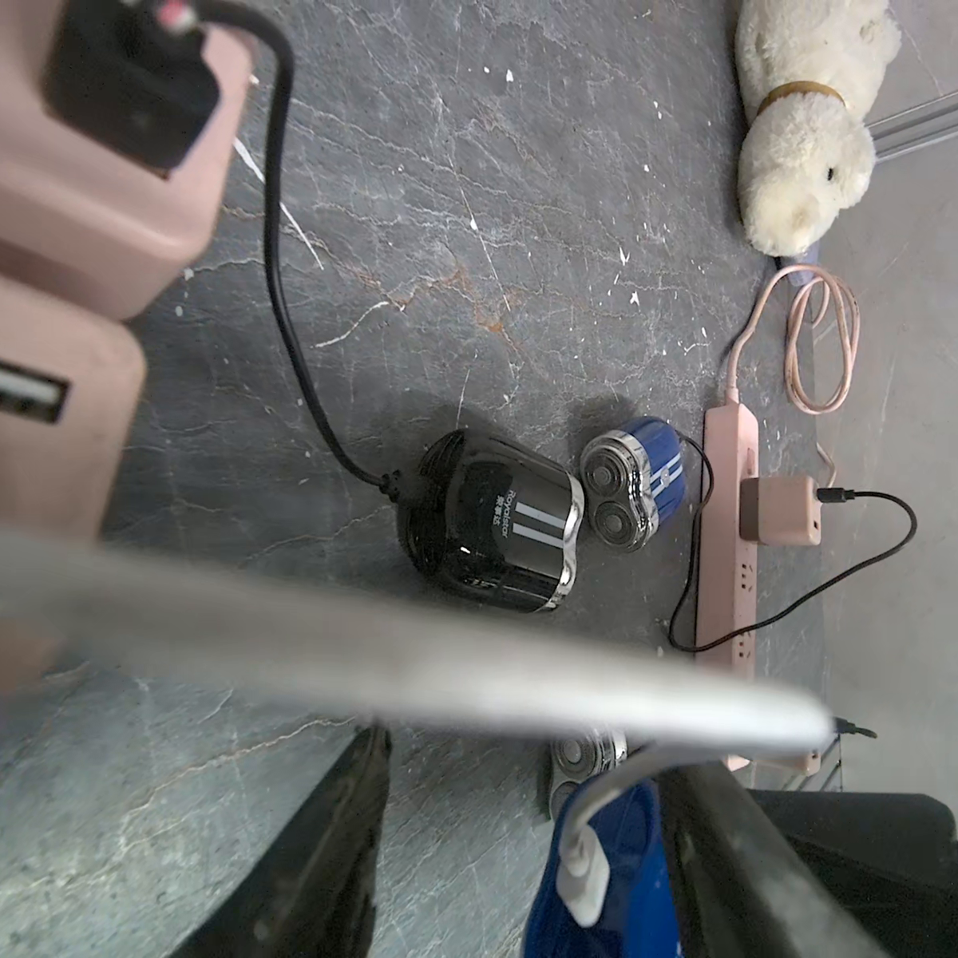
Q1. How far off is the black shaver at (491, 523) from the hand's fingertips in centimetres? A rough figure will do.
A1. 9 centimeters.

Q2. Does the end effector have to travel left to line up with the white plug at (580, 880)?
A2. No.

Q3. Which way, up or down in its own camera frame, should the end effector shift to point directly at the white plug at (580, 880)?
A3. Down.

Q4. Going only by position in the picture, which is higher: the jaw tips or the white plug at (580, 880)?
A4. The jaw tips.

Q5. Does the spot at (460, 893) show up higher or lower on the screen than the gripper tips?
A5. Lower.

